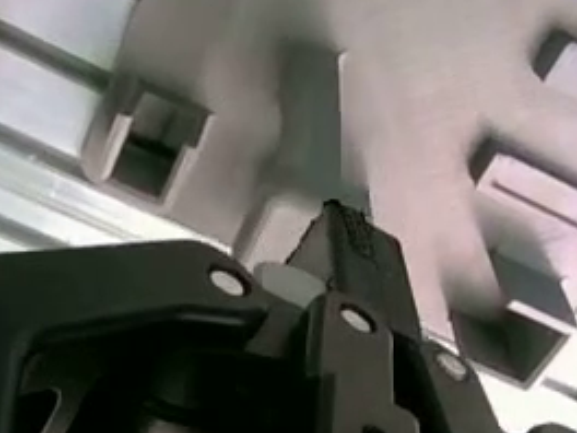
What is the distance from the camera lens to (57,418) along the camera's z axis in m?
0.101

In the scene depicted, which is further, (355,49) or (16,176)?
(16,176)

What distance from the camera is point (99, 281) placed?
0.346 feet

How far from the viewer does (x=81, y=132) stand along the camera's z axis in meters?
0.356

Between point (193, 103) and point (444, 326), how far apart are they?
5.79 inches

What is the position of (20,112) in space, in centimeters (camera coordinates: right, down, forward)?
(-10.7, -4.1, 35.3)

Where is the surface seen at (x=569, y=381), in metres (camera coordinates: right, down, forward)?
(0.133, 0.078, 0.404)

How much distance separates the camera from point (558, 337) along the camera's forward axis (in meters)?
0.341

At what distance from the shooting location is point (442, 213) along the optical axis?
360mm

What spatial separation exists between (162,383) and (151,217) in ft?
0.861

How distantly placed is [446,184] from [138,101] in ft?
0.413

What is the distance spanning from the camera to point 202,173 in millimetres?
356

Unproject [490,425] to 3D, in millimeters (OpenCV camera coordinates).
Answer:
(28, 29, 118)

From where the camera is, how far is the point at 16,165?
363 millimetres

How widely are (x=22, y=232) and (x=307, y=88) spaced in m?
0.148

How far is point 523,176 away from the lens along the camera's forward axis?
341 mm

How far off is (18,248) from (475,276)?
19.9 centimetres

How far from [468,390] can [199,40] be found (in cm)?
23.5

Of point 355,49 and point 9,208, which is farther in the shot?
point 9,208

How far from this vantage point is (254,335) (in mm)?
121
